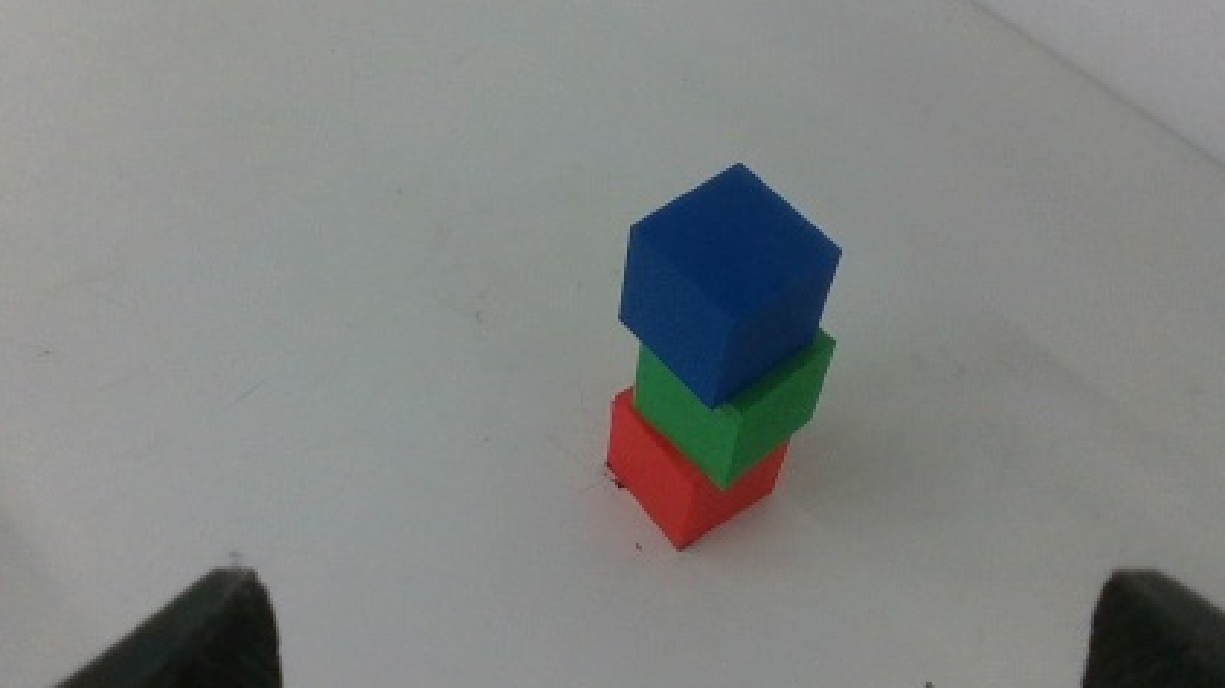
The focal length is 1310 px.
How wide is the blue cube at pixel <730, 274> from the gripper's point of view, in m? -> About 0.070 m.
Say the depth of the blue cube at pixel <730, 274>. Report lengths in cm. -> Estimated at 42.2 cm.
